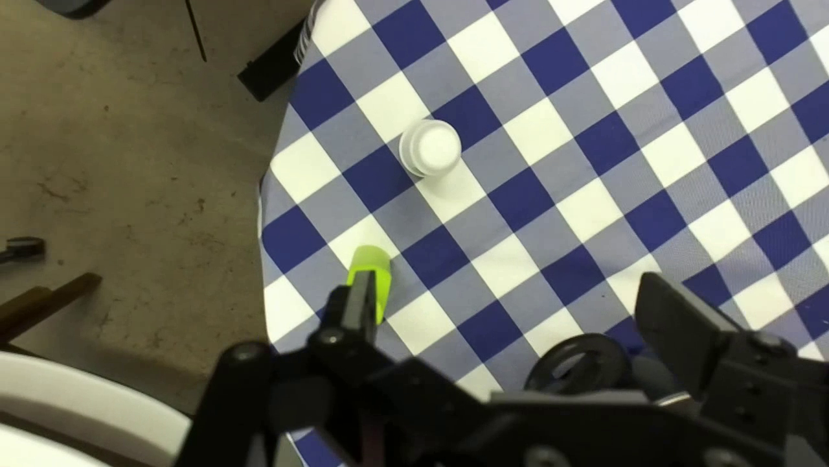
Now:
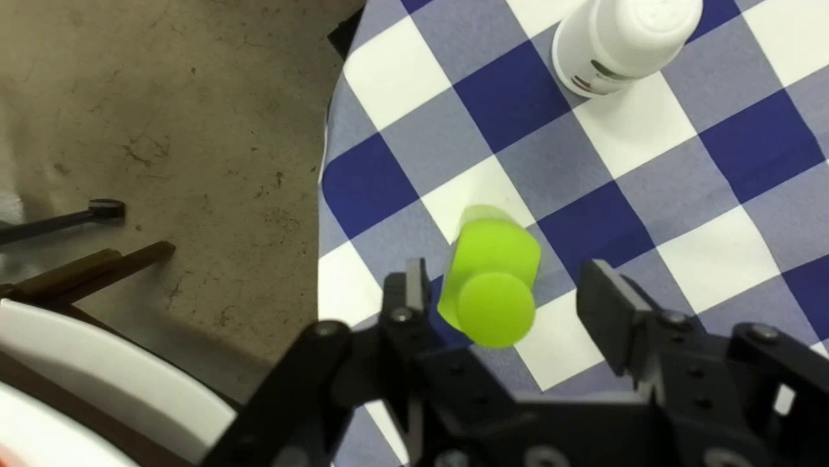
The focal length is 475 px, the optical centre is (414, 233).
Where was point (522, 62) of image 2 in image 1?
[382, 157]
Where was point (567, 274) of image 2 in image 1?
[421, 282]
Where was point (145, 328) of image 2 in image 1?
[75, 358]
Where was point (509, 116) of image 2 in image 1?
[377, 190]
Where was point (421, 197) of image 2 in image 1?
[328, 243]
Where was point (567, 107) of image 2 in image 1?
[412, 183]
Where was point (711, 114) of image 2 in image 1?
[493, 182]
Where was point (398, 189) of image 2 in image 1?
[313, 239]
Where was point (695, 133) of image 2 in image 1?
[485, 194]
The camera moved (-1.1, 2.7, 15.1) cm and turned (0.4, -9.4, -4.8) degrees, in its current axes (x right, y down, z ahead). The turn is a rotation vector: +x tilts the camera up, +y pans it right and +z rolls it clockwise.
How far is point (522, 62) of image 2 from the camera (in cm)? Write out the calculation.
Match in image 1: (382, 157)
Lens distortion: small
Without the rotation = (382, 157) rotated by (-0.4, 9.4, 4.8) degrees = (466, 161)
Parallax in y = 161 - 62 = 99 px
Pixels from centre = 161 - 233 = -72 px
Depth = (focal length * move down - pixels from centre * move ahead) / parallax = (475 * 2.7 - (-72) * 15.1) / 99 = (1282.5 - (-1087.2)) / 99 = 2369.7 / 99 = 23.9 cm
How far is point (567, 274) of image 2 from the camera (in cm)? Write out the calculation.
Match in image 1: (421, 282)
Lens distortion: small
Without the rotation = (421, 282) rotated by (-0.4, 9.4, 4.8) degrees = (495, 290)
Parallax in x = 495 - 567 = -72 px
Pixels from centre = 495 - 414 = 81 px
Depth = (focal length * move right - pixels from centre * move ahead) / parallax = (475 * (-1.1) - 81 * 15.1) / (-72) = (-522.5 - 1223.1) / (-72) = -1745.6 / (-72) = 24.2 cm
